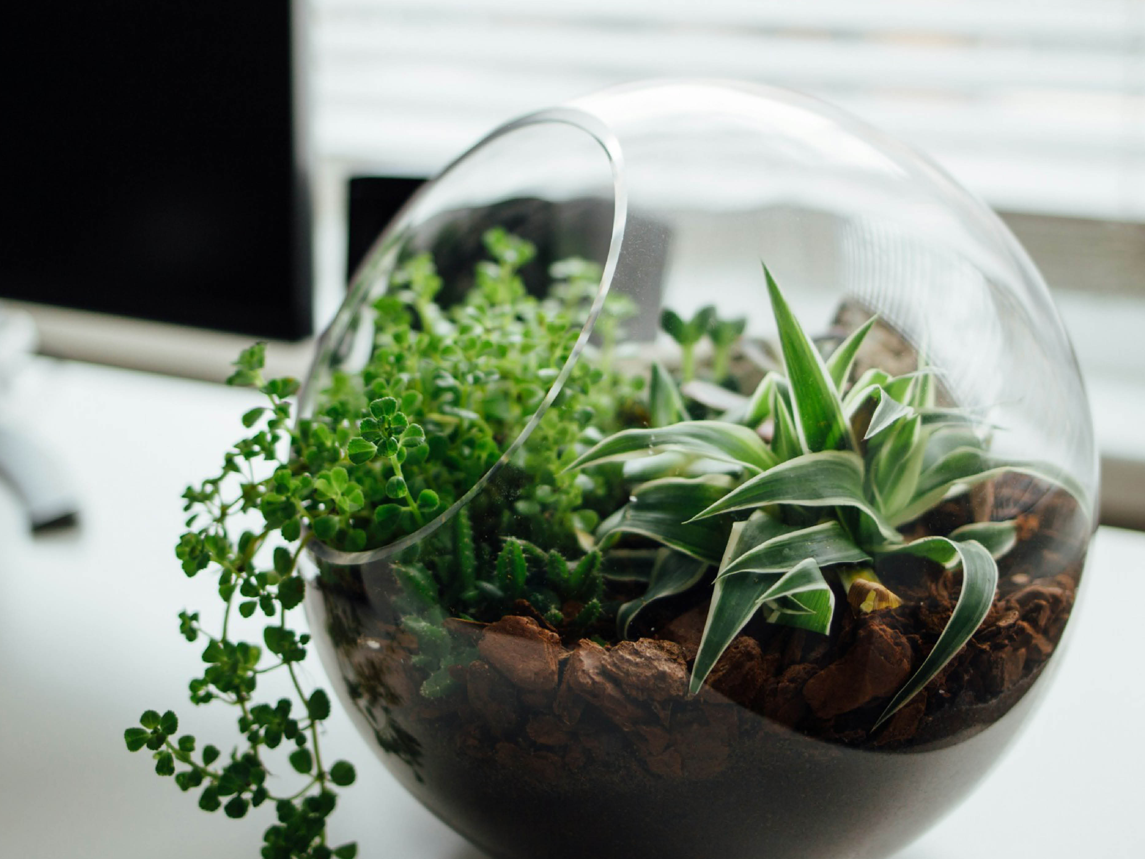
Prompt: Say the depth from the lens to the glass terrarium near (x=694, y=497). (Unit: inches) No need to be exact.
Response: 24

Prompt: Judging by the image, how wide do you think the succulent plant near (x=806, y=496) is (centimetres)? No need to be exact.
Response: 15

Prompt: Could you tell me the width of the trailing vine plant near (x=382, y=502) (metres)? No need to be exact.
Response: 0.13

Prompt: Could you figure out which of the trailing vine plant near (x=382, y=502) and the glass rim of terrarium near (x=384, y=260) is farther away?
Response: glass rim of terrarium

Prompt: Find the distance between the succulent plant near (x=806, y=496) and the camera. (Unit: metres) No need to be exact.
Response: 0.59

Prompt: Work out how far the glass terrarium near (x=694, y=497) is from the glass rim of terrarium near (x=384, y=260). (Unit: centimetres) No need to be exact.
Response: 18

